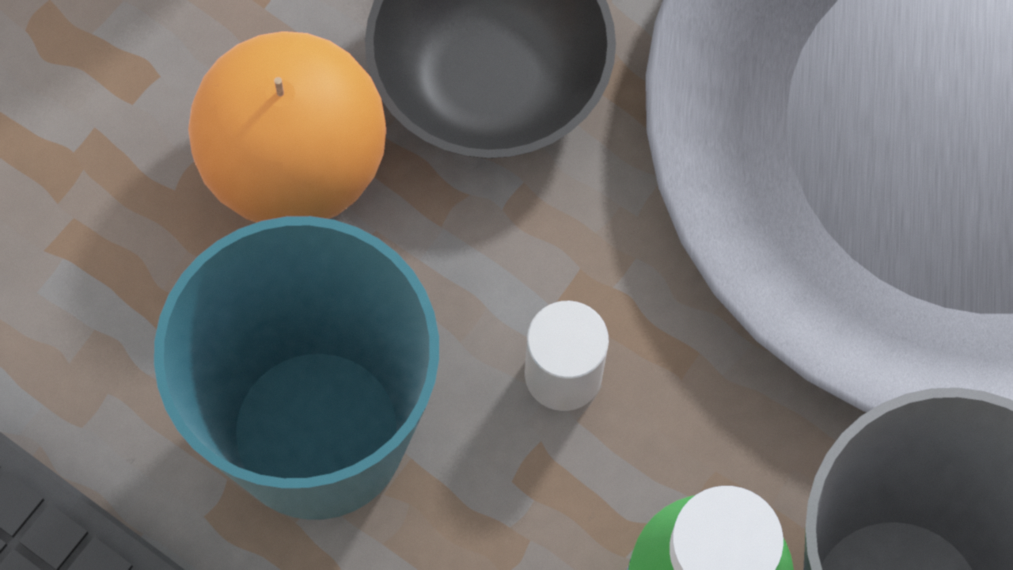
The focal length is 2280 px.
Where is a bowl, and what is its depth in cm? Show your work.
Position in the image: (490, 69)
Endpoints: (372, 79), (608, 79)
Size in pixels = 608 - 372 = 236 px
Physical size ~ 8.3 cm
Distance from the camera = focal length * physical size / size in pixels = 2280 * 8.3 / 236 = 80.2 cm
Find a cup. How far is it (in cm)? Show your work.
Position in the image: (299, 362)
Endpoints: (187, 268), (410, 439)
Size in pixels = sqrt((410 - 187)**2 + (439 - 268)**2) = 281 px
Physical size ~ 8.8 cm
Distance from the camera = focal length * physical size / size in pixels = 2280 * 8.8 / 281 = 71.4 cm
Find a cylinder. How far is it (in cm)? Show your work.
Position in the image: (565, 355)
Endpoints: (526, 349), (604, 362)
Size in pixels = sqrt((604 - 526)**2 + (362 - 349)**2) = 79 px
Physical size ~ 2.6 cm
Distance from the camera = focal length * physical size / size in pixels = 2280 * 2.6 / 79 = 75.0 cm
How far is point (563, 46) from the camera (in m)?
0.825
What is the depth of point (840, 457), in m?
0.678
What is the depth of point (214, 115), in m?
0.763
